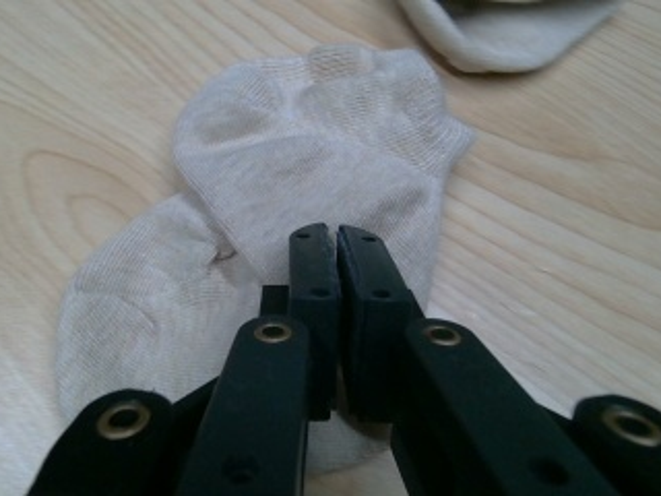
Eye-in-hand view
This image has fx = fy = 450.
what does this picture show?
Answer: a black gripper with its jaws together over light beige socks on a pale wood-grain surface.
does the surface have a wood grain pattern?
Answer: yes, it does
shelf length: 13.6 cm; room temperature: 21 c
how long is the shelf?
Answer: the shelf is 13.6 cm long.
Using depth, how far is the beige knitted cloth sock at <312, 156> from the spot at pixel <430, 304>?
Answer: 4.7 cm
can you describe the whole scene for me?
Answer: a black two-jaw gripper reaches in from the bottom, with brass-coloured rings at its joints. beneath it, light beige knitted socks lie on a pale wood-grain surface. part of another light-coloured item is cut off at the top right.
Range to the spot at pixel <389, 242>?
Answer: 10.3 cm
